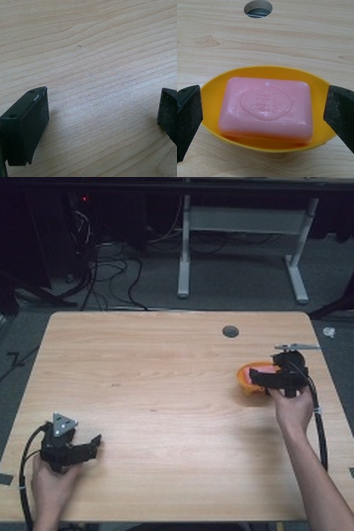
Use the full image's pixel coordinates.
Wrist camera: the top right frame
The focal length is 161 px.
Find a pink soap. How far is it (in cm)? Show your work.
Pixel: (265, 108)
Endpoints: (222, 103), (311, 113)
Apparent size = √((311 - 222)² + (113 - 103)²) = 90 px
Physical size ≈ 7.5 cm
Depth = focal length × physical size / apparent size = 161 × 7.5 / 90 = 13.4 cm
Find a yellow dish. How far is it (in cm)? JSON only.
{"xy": [214, 96], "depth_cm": 15.4}
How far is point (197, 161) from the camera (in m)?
0.169
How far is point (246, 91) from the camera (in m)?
0.141
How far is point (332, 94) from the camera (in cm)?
9.2
